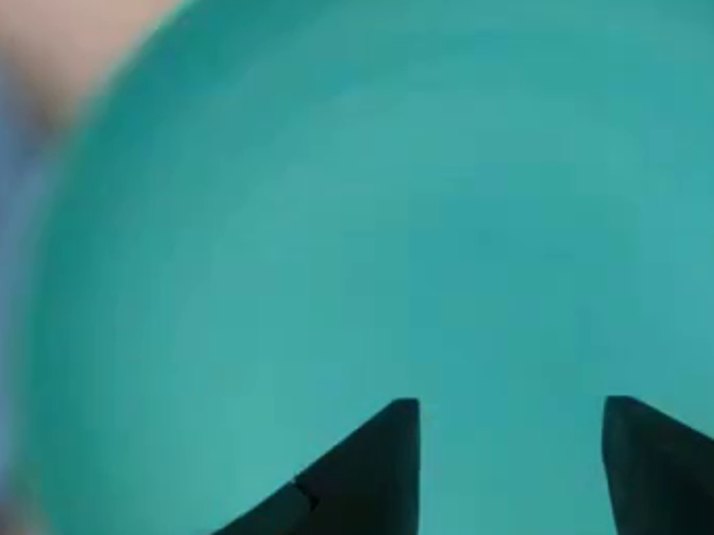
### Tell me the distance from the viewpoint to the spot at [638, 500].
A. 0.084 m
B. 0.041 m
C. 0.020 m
A

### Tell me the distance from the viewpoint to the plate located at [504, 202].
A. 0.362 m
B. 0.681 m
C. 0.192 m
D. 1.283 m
C

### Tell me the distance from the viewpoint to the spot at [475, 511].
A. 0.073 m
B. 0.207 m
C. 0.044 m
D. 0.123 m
B

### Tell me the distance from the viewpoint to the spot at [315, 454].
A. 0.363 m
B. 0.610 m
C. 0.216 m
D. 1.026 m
C

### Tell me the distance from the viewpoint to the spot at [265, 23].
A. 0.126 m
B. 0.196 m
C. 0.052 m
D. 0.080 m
B

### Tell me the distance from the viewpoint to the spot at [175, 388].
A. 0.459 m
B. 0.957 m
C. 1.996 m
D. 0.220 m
D

